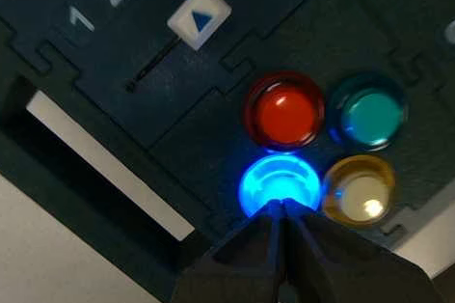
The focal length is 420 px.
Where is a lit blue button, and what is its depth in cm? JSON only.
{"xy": [280, 182], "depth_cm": 16.4}
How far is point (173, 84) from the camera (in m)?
0.156
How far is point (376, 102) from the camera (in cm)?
15.7
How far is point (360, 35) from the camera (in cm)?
15.7
